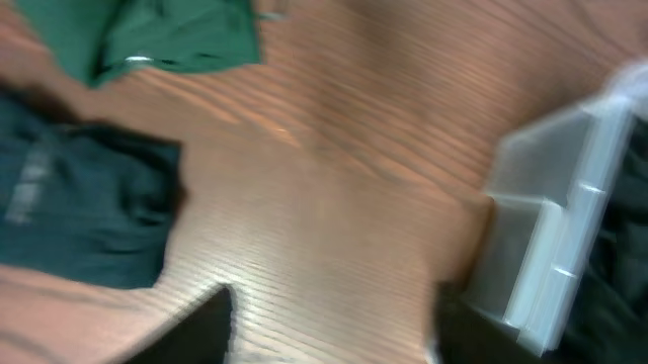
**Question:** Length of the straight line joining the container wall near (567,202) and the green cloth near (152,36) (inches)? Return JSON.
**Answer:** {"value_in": 12}

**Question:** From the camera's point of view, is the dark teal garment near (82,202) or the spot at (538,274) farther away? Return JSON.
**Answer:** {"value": "dark teal garment near (82,202)"}

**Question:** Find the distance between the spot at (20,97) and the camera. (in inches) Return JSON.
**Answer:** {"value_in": 11}

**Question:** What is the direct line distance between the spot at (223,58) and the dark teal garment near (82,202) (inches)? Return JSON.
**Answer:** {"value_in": 6}

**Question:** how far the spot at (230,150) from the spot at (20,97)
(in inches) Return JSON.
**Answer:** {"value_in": 7}

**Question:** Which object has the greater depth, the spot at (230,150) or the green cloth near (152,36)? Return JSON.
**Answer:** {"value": "spot at (230,150)"}

